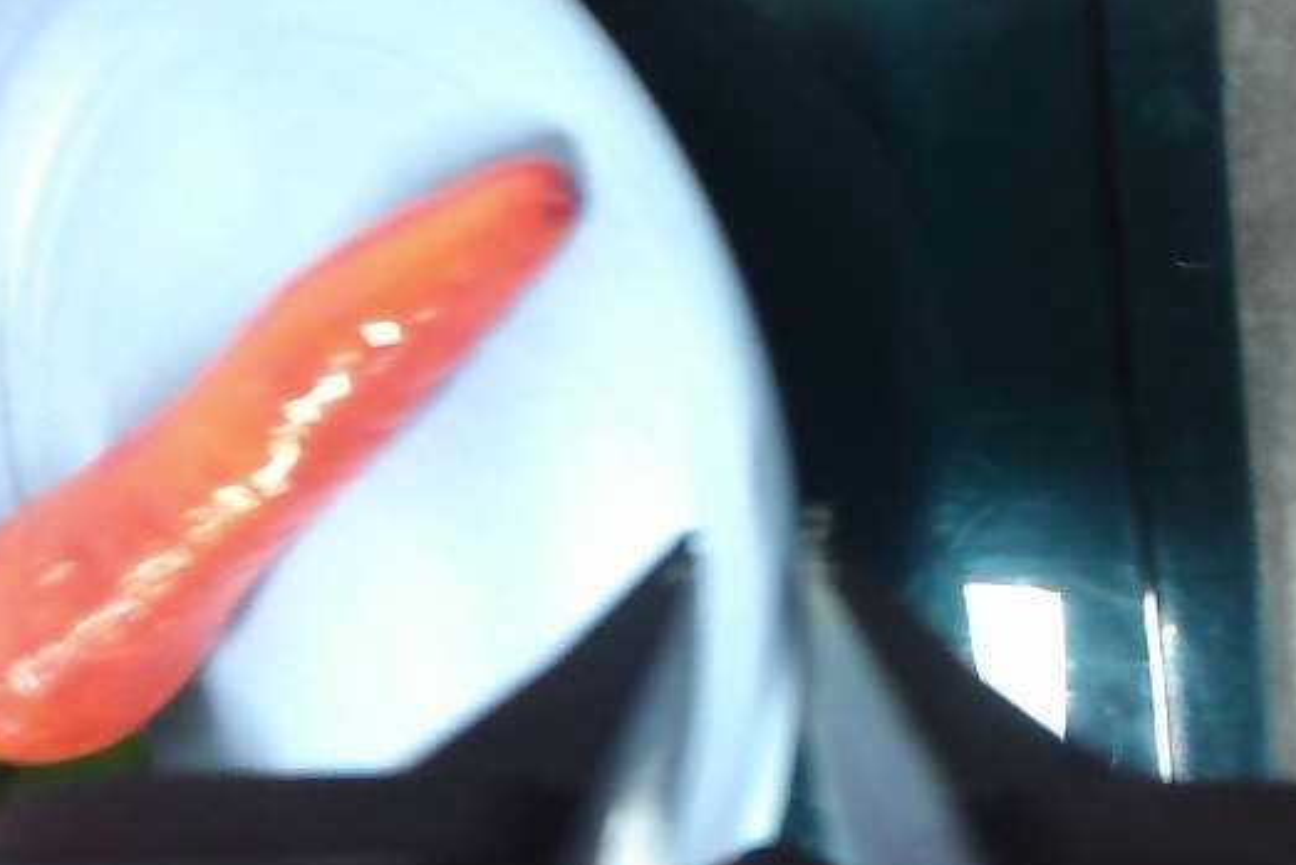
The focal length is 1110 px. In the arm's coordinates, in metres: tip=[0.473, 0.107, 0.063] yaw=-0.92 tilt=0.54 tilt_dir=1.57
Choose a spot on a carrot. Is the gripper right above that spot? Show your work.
Carrot: pixel (92, 601)
Spot straight below the gripper: (794, 591)
Offset right in the image ≈ -0.117 m
Offset up in the image ≈ -0.015 m
Image right, in the arm's axes = (cos(yaw), sin(yaw)) = (cos(-0.92), sin(-0.92)) = (0.606, -0.796)
Image up, in the arm's axes = (-sin(yaw), cos(yaw)) = (0.796, 0.606)
Move = offset right × image right + offset up × image up = -0.117 × (0.606, -0.796) + (-0.015) × (0.796, 0.606) = (-0.083, 0.084) m
Goal = tip + move = (0.473, 0.107) + (-0.083, 0.084) = (0.390, 0.191) m
Length of the move = √((-0.083)² + 0.084²) = 0.118 m
Lined up (within 0.02 m)? 0.118 ≥ 0.02, so no
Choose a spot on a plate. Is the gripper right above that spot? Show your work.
Plate: pixel (241, 26)
Spot straight below the gripper: (794, 591)
Offset right in the image ≈ -0.107 m
Offset up in the image ≈ 0.077 m
Image right, in the arm's axes = (cos(yaw), sin(yaw)) = (cos(-0.92), sin(-0.92)) = (0.606, -0.796)
Image up, in the arm's axes = (-sin(yaw), cos(yaw)) = (0.796, 0.606)
Move = offset right × image right + offset up × image up = -0.107 × (0.606, -0.796) + 0.077 × (0.796, 0.606) = (-0.004, 0.132) m
Goal = tip + move = (0.473, 0.107) + (-0.004, 0.132) = (0.469, 0.239) m
Length of the move = √((-0.004)² + 0.132²) = 0.132 m
Lined up (within 0.02 m)? 0.132 ≥ 0.02, so no
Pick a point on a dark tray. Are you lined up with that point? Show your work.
Dark tray: pixel (923, 43)
Spot straight below the gripper: (794, 591)
Offset right in the image ≈ 0.006 m
Offset up in the image ≈ 0.069 m
Image right, in the arm's axes = (cos(yaw), sin(yaw)) = (cos(-0.92), sin(-0.92)) = (0.606, -0.796)
Image up, in the arm's axes = (-sin(yaw), cos(yaw)) = (0.796, 0.606)
Move = offset right × image right + offset up × image up = 0.006 × (0.606, -0.796) + 0.069 × (0.796, 0.606) = (0.059, 0.037) m
Goal = tip + move = (0.473, 0.107) + (0.059, 0.037) = (0.532, 0.144) m
Length of the move = √(0.059² + 0.037²) = 0.070 m
Lined up (within 0.02 m)? 0.070 ≥ 0.02, so no
